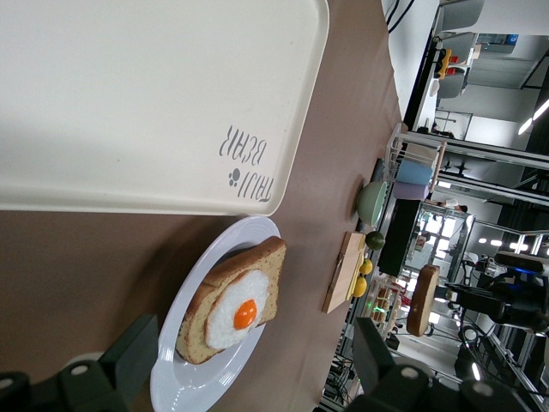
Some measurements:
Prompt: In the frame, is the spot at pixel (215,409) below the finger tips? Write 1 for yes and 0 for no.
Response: 1.

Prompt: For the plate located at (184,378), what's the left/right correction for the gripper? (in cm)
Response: 8.0 centimetres to the left.

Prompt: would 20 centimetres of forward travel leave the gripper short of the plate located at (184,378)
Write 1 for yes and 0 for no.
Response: 0

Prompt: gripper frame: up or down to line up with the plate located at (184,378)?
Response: Down.

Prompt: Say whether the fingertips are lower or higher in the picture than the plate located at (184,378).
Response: Higher.

